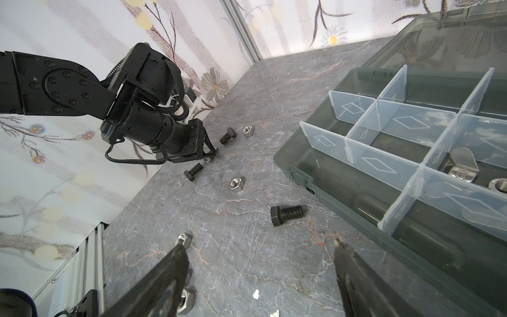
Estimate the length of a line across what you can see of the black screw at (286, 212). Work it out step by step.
Real size ~ 4.1 cm
Opposite edges: (271, 217), (302, 209)
Size in the image = sqrt((302 - 271)**2 + (217 - 209)**2) = 32 px
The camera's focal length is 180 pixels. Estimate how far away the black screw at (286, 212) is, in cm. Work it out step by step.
Depth = focal length * real size / size in the image = 180 * 4.1 / 32 = 23.1 cm
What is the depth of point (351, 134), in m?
0.210
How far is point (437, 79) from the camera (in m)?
0.213
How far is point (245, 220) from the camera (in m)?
0.278
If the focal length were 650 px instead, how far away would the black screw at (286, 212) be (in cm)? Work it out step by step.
Depth = focal length * real size / size in the image = 650 * 4.1 / 32 = 83.3 cm
